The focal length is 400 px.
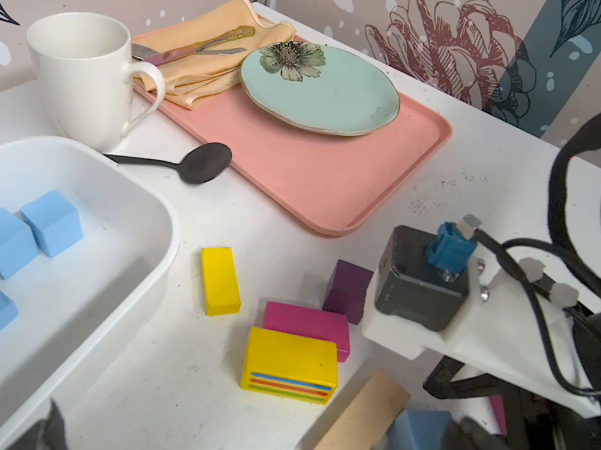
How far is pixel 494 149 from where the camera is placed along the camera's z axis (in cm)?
52.9

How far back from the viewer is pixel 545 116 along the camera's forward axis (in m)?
0.618

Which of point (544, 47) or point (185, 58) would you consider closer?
point (185, 58)

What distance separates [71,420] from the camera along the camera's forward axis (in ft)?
0.755

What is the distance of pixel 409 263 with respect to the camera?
0.179 metres

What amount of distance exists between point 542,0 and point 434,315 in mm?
538

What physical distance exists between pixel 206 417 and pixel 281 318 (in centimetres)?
7.8

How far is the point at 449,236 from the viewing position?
0.178 metres

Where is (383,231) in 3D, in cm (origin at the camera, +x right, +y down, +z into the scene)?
(7.4, 0.5, 39.1)

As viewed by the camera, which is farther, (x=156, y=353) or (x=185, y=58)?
(x=185, y=58)

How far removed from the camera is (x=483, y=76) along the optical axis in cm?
62.7

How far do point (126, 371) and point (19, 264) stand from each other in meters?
0.112

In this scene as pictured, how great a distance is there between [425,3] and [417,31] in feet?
0.127

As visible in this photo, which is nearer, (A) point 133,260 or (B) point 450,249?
(B) point 450,249

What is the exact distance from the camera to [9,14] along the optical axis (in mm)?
402

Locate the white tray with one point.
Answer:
(168, 254)

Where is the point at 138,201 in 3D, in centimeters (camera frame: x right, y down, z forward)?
(-11.8, -1.6, 28.0)

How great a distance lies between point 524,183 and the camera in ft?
1.615
